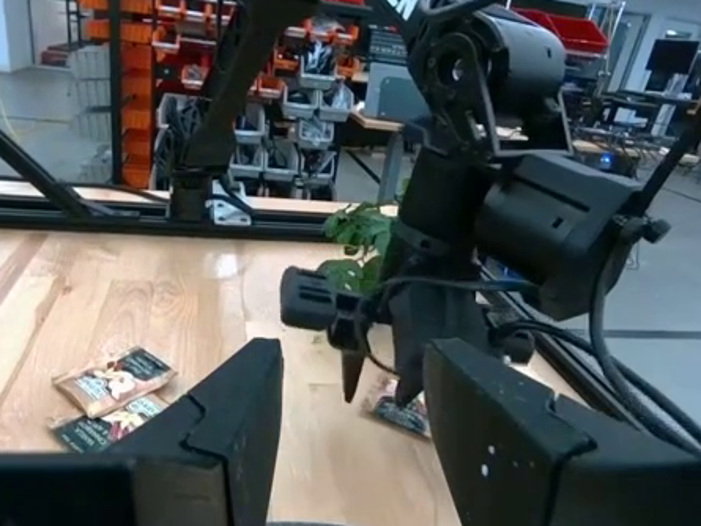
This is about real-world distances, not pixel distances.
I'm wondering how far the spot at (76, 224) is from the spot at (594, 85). 158.6 inches
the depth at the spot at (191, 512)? 1.8 inches
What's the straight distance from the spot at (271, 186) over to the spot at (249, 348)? 90.1 inches
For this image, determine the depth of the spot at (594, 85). 150.7 inches
